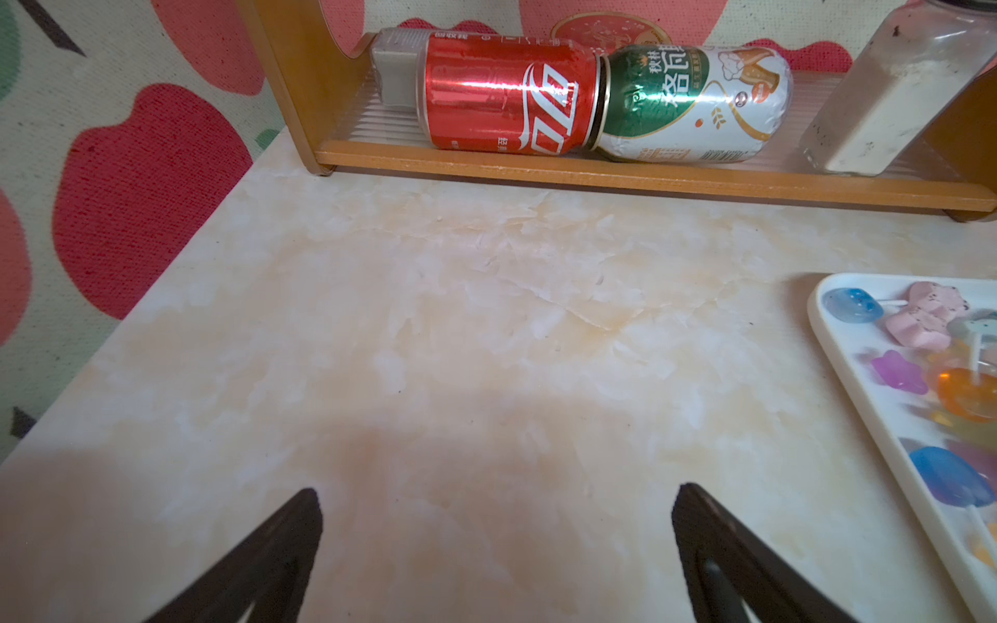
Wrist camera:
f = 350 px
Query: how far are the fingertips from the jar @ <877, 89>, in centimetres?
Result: 31.3 cm, roughly.
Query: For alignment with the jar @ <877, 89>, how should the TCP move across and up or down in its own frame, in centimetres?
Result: The in-plane displacement from the gripper axis to the jar @ <877, 89> amounts to 23.4 cm to the right and 10.2 cm up.
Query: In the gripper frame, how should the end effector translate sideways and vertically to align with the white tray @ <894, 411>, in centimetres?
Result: Move 19.4 cm to the right and 3.0 cm down.
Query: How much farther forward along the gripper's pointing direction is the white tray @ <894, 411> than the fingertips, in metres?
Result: 0.065 m more.
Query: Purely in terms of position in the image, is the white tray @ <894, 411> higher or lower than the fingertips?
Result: In the image, the white tray @ <894, 411> appears higher than the fingertips.
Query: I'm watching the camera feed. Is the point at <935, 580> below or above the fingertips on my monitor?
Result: In the camera image, the point at <935, 580> is below the fingertips.
